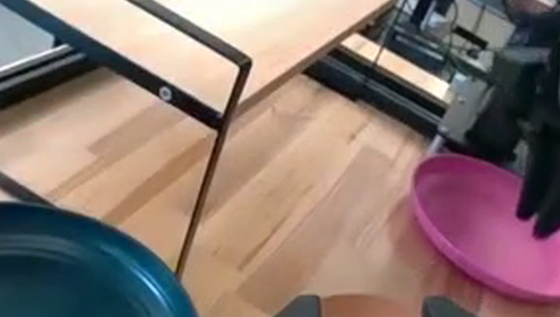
Prompt: Tell me the distance from the viewpoint to the spot at pixel (4, 119). (Unit: metres) Use a full sentence.
Response: Looking through the camera, the spot at pixel (4, 119) is about 0.513 m away.

Prompt: What's the additional depth of the spot at pixel (244, 251) compared with the spot at pixel (95, 308)? (Unit: metres) Use a full sentence.
Response: How much farther the spot at pixel (244, 251) is than the spot at pixel (95, 308) from the camera: 0.103 m.

Prompt: What depth would a depth sensor at the camera report for the spot at pixel (4, 310)? (Unit: metres) Use a full sentence.
Response: The distance from the camera to the spot at pixel (4, 310) comes out to 0.363 m.

